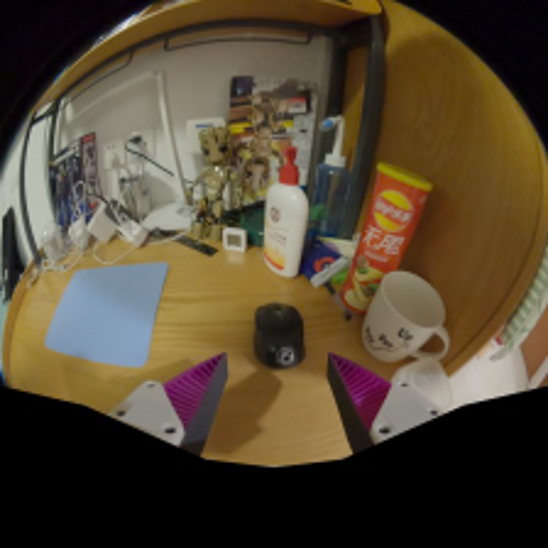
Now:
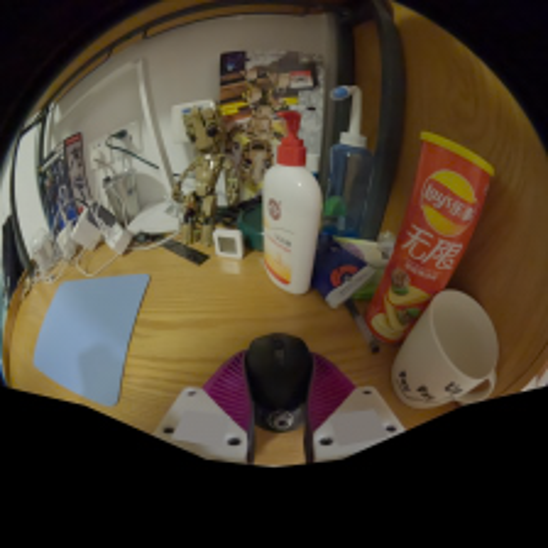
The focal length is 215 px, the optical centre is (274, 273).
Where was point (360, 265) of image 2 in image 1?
[337, 257]
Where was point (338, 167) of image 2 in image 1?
[322, 182]
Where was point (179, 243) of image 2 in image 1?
[191, 238]
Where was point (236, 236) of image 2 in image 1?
[241, 233]
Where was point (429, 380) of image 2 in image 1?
[385, 329]
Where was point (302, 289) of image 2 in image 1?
[292, 274]
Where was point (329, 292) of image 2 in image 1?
[312, 275]
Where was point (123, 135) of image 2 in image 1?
[138, 141]
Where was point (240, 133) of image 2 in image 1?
[244, 149]
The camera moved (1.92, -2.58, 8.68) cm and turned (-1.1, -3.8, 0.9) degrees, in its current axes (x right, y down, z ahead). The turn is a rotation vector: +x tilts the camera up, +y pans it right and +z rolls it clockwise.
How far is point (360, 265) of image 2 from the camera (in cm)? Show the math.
Same point in image 1: (337, 257)
Lens distortion: too large to triangulate
Depth ~ 26.1 cm
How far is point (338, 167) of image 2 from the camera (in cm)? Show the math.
Same point in image 1: (322, 182)
Lens distortion: too large to triangulate
Depth ~ 27.3 cm
